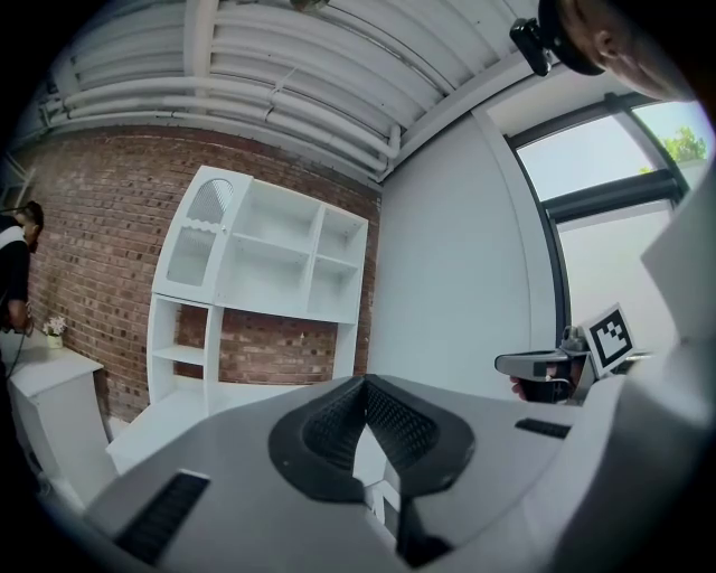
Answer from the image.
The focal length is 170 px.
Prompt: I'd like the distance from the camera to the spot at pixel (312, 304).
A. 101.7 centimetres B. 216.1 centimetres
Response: A

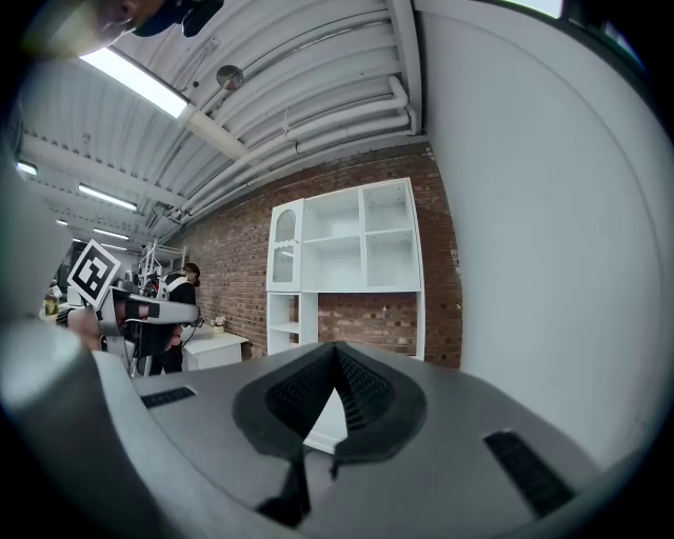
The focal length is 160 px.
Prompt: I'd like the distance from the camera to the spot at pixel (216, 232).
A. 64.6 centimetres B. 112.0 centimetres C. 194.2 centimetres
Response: C

